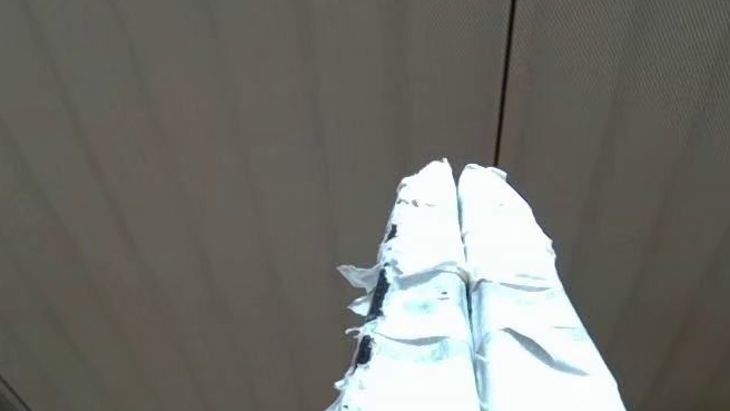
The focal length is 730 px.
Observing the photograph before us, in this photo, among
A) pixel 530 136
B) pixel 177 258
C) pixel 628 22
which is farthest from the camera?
pixel 177 258

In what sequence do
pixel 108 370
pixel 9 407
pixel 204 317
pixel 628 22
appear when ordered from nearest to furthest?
pixel 628 22
pixel 204 317
pixel 108 370
pixel 9 407

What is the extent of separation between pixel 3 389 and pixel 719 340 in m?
0.64

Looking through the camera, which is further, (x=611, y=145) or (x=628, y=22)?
(x=611, y=145)

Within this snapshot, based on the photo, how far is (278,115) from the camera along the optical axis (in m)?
0.39

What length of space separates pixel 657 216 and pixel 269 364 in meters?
0.33

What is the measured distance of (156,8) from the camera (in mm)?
350

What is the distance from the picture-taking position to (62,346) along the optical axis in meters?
0.61

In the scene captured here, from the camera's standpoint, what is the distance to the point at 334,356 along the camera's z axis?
58.5 cm

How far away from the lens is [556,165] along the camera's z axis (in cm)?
40.6

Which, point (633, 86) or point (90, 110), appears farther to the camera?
point (90, 110)

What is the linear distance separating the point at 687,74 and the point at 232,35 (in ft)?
0.73

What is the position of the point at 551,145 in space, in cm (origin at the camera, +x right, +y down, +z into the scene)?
(10.2, -3.3, 39.6)

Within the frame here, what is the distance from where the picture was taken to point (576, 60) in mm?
353

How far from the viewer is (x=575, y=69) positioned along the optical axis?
0.36 meters

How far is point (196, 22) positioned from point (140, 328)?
0.982ft

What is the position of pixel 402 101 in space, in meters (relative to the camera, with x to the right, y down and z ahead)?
(0.020, -0.053, 0.381)

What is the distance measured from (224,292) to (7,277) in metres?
0.16

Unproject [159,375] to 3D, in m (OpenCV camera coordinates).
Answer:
(-0.177, 0.148, 0.632)

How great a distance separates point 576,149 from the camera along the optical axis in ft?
1.30

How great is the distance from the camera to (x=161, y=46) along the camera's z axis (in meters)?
0.37

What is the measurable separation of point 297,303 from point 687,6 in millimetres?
325

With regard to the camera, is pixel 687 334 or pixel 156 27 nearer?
pixel 156 27
